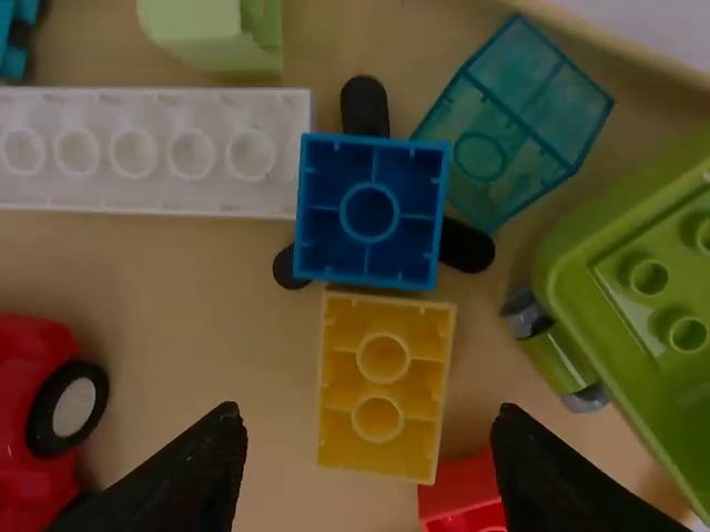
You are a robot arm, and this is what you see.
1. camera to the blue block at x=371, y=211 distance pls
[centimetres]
9.9 cm.
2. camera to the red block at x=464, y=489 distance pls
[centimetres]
11.9 cm.
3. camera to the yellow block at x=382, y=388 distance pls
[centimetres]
11.2 cm.
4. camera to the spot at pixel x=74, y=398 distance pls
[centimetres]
12.9 cm.
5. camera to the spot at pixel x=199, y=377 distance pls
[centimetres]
13.7 cm.
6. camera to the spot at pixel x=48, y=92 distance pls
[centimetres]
11.5 cm.
